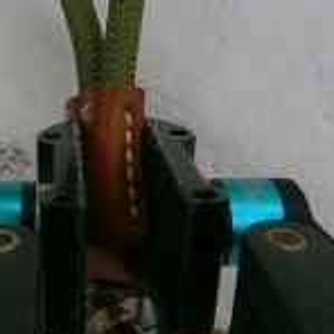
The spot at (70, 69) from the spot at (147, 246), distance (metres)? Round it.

Best guess: 0.07 m.

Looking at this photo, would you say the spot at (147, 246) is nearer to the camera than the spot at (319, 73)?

yes

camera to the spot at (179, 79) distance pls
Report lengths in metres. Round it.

Estimated at 0.14 m.

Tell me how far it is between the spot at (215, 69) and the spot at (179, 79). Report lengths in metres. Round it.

Just about 0.01 m.

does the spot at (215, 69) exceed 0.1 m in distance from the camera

yes

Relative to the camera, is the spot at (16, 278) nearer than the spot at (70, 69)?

yes

